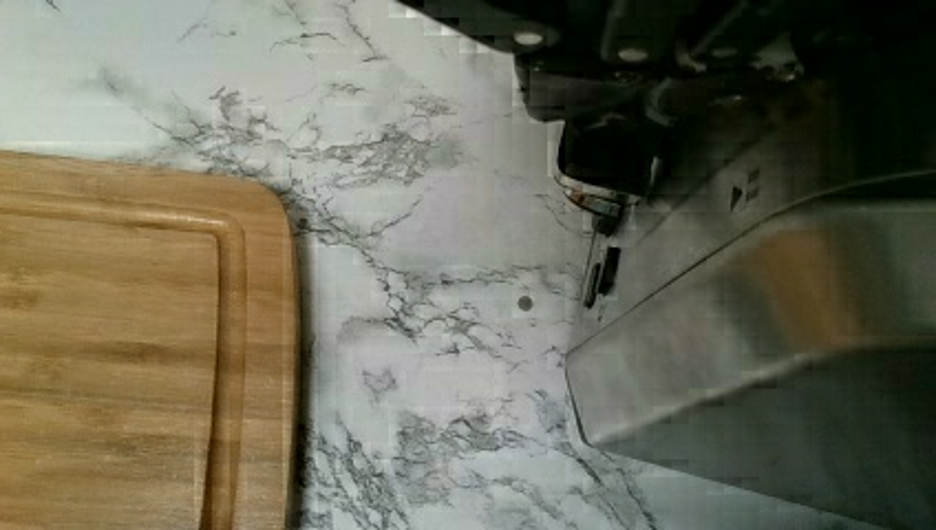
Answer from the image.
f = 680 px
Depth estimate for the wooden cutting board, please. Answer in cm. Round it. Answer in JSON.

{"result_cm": 23}

